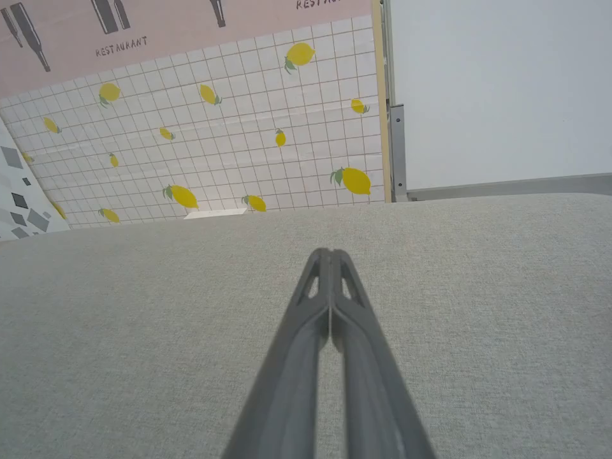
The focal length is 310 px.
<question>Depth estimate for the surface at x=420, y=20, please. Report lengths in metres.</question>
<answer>0.855</answer>
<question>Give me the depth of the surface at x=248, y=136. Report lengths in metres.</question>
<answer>0.940</answer>
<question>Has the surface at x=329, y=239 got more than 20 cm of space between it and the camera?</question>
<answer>Yep.</answer>
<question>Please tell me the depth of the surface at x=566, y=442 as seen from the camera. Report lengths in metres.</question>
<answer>0.159</answer>
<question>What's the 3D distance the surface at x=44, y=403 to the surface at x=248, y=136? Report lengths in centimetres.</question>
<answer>80.7</answer>
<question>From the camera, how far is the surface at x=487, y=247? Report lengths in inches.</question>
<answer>12.2</answer>
